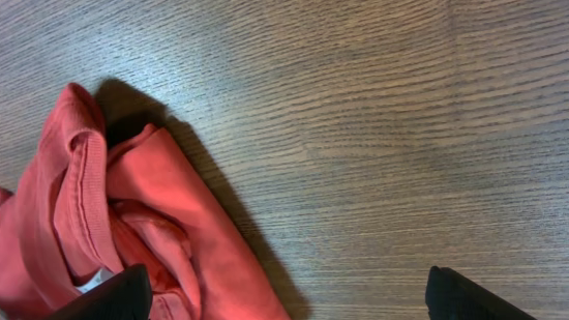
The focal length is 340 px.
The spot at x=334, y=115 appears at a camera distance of 16.6 centimetres.
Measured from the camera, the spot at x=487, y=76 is 14.1 centimetres away.
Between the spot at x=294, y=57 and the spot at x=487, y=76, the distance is 8.7 centimetres.
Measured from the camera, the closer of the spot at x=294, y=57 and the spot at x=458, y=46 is the spot at x=458, y=46.
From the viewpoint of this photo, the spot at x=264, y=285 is 19.6 centimetres away.
